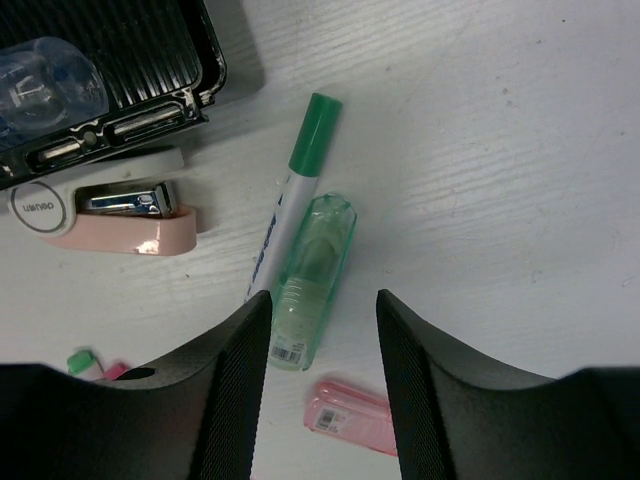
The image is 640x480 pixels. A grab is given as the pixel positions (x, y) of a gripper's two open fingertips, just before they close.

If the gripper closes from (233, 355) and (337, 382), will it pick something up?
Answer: No

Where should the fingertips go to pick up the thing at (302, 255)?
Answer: [[242, 224], [371, 264]]

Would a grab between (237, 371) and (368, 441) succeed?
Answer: No

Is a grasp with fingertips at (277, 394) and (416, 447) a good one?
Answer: Yes

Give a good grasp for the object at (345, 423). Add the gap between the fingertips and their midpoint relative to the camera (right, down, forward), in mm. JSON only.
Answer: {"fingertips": [[276, 404], [421, 428]], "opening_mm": 75, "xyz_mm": [11, 88, 202]}

